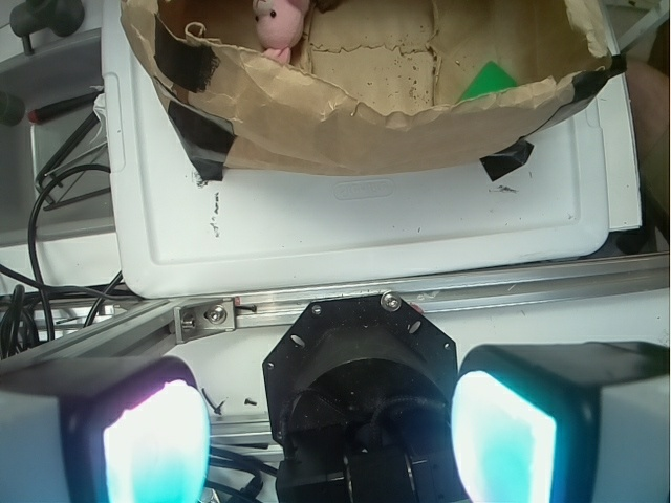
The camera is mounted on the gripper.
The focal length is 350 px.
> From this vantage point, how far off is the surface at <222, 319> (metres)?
0.275 metres
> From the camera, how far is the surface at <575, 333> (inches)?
10.9 inches
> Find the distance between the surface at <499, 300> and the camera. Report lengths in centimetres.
28.0 centimetres
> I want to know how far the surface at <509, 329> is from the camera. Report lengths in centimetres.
27.9 centimetres
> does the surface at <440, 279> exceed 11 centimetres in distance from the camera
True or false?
true
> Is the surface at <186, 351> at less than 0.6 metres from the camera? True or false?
true
